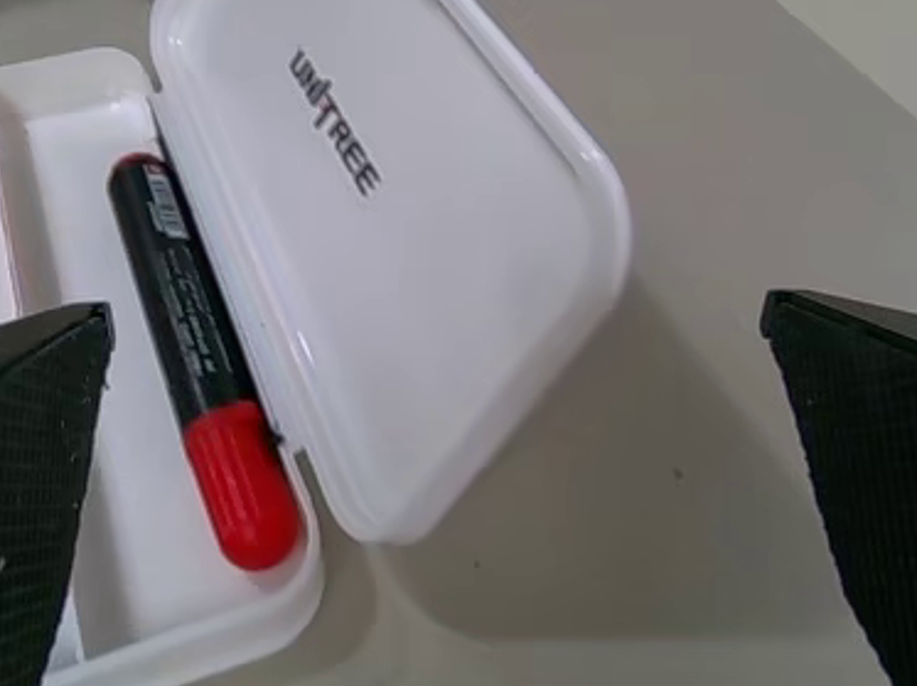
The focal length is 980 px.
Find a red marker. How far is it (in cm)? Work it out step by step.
Pixel: (242, 480)
Opposite edges: (165, 374), (239, 348)
Size in the image = sqrt((239 - 165)**2 + (374 - 348)**2) = 78 px
Actual size ~ 1.7 cm
Distance = focal length * actual size / size in the image = 980 * 1.7 / 78 = 21.4 cm
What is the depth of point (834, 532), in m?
0.088
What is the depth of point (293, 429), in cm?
20.0
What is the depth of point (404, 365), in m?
0.180
